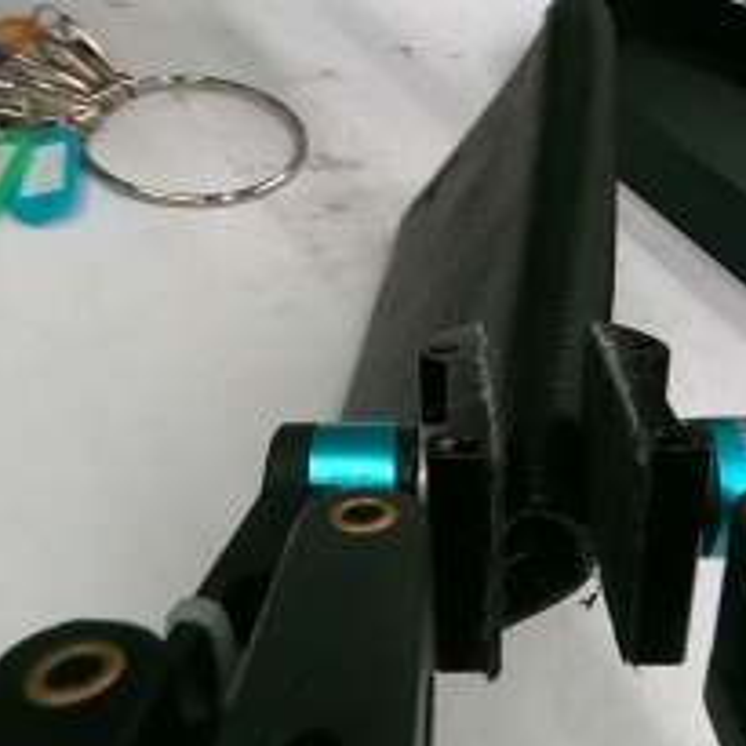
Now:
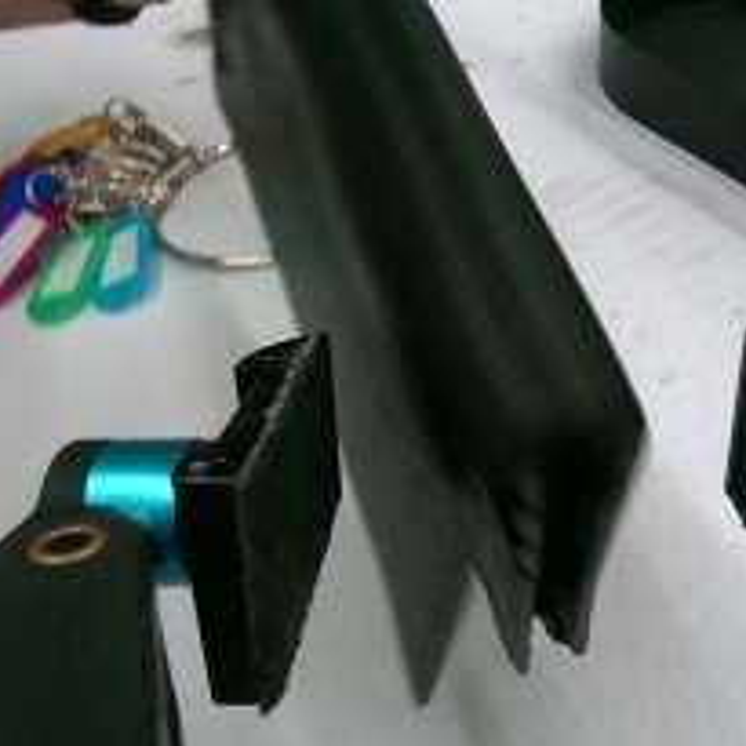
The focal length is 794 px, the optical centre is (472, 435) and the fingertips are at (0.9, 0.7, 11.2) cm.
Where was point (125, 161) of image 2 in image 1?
[53, 72]
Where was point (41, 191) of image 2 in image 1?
out of view
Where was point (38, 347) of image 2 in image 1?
out of view
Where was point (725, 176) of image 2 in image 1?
[640, 199]
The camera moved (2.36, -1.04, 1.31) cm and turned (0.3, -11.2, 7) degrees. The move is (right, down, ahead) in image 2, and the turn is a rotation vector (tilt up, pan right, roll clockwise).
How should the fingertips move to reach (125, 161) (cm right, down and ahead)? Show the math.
Match in image 1: (53, 72)
Lens distortion: small
With the camera's turn undone = (53, 72) rotated by (-0.3, 11.2, -7) degrees = (199, 147)
Parallax in x = 199 − 125 = 74 px
Pixels from centre = 199 − 472 = -273 px
Depth = (focal length × move right − pixels from centre × move ahead) ÷ parallax = (794 × 2.36 − (-273) × 1.31) ÷ 74 = (1873.84 − (-357.63)) ÷ 74 = 2231.47 ÷ 74 = 30.2 cm
Right of the camera ≈ -13.3 cm
Down from the camera ≈ -10.5 cm
From the fingertips = (right, down, depth) − fingertips = (-13.3, -10.5, 30.2) − (0.9, 0.7, 11.2) = (-14.2, -11.2, 19.0) cm
Between the fingers? no
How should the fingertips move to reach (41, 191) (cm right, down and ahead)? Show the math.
Match in image 1: out of view, so can't triangulate
Depth by eye ≈ 28.4 cm
Right of the camera ≈ -15.6 cm
Down from the camera ≈ -8.8 cm
From the fingertips = (right, down, depth) − fingertips = (-15.6, -8.8, 28.4) − (0.9, 0.7, 11.2) = (-16.5, -9.5, 17.2) cm
Between the fingers? no
